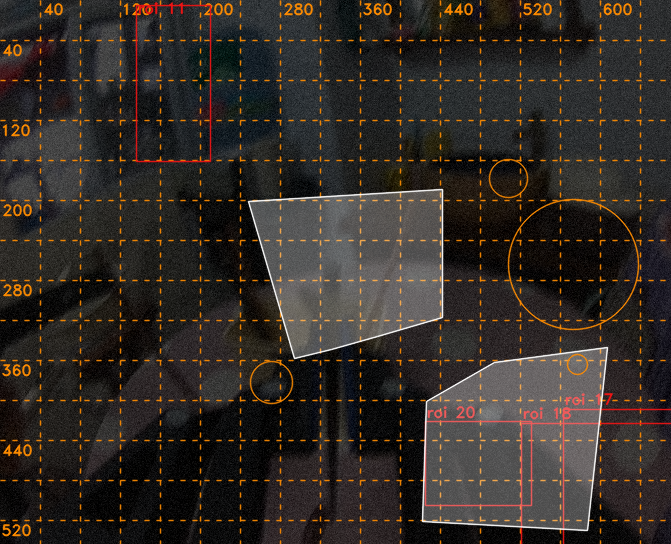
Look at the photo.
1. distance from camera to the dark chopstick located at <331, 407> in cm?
11.6
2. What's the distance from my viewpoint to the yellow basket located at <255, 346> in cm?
26.3
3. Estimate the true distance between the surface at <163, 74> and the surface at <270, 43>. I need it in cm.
45.1
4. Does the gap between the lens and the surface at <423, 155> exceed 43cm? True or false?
True.
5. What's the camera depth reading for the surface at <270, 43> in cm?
81.7
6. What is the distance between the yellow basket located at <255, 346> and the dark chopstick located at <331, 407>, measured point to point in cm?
16.2
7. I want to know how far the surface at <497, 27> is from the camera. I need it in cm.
64.2
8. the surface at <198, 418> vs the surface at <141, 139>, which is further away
surface at <141, 139>
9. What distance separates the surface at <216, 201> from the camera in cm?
91.0
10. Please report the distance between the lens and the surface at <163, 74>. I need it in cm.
87.7
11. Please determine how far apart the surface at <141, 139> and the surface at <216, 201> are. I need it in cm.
44.6
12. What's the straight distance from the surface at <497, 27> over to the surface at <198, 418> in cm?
111.5
